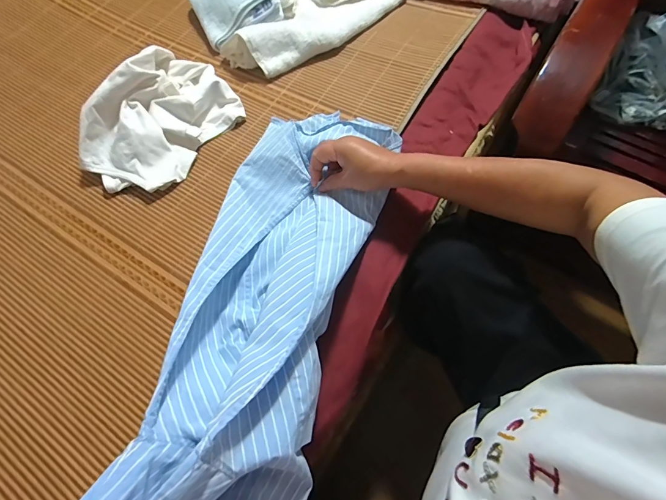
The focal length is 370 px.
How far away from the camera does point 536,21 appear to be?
0.640 metres

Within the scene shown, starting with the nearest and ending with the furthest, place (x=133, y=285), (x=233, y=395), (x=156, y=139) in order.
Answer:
(x=233, y=395) < (x=133, y=285) < (x=156, y=139)

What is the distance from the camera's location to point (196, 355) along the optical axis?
0.404 metres

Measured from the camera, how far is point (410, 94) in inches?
22.98

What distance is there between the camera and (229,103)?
621mm

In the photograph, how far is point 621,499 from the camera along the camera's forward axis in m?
0.207

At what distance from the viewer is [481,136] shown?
1.859ft

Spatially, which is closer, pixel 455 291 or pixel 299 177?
pixel 455 291

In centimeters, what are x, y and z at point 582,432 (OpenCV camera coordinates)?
(17.5, 12.7, 25.8)

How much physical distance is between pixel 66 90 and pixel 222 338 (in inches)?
23.93

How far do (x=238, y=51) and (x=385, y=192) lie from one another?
1.296ft

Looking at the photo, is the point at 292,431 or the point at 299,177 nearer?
the point at 292,431

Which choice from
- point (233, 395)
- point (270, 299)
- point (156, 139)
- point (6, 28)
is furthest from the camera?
point (6, 28)

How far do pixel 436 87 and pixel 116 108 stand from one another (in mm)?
495

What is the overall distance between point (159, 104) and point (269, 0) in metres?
0.284

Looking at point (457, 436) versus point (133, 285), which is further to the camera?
point (133, 285)

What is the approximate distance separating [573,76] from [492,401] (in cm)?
42.7

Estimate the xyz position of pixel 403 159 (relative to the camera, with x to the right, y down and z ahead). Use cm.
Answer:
(8.9, -11.3, 45.4)

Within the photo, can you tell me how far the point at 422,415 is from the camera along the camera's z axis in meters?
0.700

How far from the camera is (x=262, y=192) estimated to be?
53.7cm

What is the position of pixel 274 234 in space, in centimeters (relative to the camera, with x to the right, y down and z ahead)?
(-8.0, -2.2, 51.4)

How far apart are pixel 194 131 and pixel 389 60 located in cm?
34.6

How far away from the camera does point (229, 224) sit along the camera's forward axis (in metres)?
0.484
